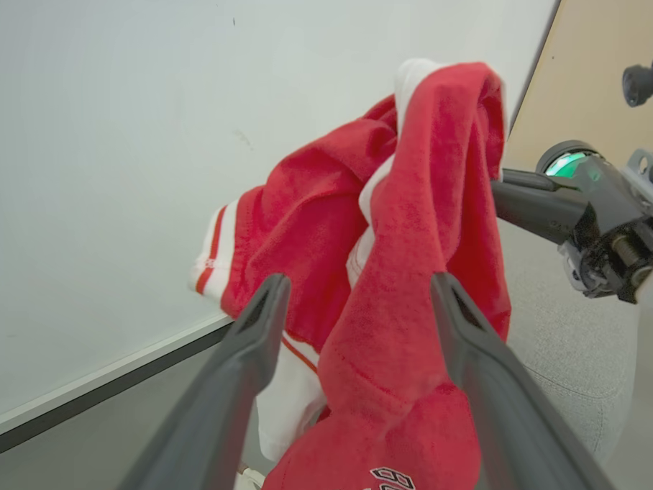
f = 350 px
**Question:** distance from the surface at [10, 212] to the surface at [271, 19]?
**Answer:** approx. 44.4 centimeters

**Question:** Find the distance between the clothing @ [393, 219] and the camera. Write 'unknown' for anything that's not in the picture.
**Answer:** approx. 11.6 centimeters

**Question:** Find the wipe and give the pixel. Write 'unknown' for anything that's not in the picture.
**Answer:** unknown

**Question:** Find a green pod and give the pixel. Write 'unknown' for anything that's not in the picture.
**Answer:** unknown

